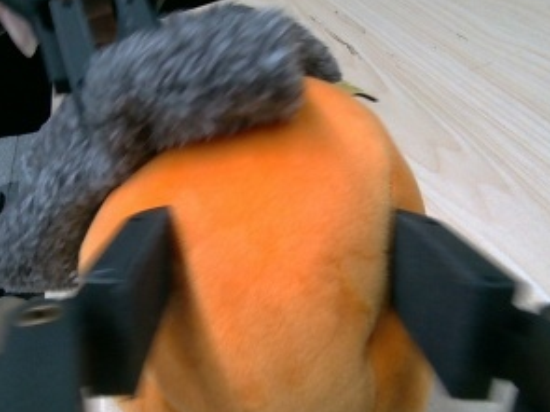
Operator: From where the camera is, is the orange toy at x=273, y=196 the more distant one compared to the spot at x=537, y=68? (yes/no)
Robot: No
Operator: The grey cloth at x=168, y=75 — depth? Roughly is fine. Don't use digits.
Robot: Ninety-one millimetres
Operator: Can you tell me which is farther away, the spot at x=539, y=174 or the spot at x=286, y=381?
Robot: The spot at x=539, y=174
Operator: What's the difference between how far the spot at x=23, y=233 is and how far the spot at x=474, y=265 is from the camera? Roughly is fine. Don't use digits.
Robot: Forty-nine millimetres
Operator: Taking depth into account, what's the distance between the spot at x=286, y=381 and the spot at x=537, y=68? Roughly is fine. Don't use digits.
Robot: Three hundred eight millimetres
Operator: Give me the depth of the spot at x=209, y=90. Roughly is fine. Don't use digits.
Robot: Ninety-one millimetres
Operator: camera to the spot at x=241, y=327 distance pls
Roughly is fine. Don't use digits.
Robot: Ninety-five millimetres
